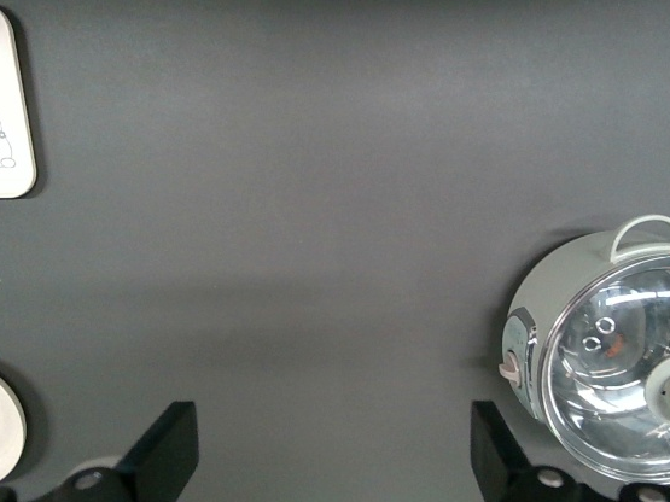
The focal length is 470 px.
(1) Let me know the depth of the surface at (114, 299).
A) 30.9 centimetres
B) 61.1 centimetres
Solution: B) 61.1 centimetres
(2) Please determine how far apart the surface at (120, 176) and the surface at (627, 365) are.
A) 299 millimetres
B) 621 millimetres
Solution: B) 621 millimetres
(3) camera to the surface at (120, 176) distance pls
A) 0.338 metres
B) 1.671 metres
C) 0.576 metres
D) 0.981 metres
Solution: C) 0.576 metres
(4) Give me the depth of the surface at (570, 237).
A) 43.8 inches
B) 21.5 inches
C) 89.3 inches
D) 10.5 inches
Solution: B) 21.5 inches
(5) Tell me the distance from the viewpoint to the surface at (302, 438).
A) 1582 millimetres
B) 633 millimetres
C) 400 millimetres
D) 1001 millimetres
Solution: B) 633 millimetres
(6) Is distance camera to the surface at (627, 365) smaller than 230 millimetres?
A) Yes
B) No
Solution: B) No
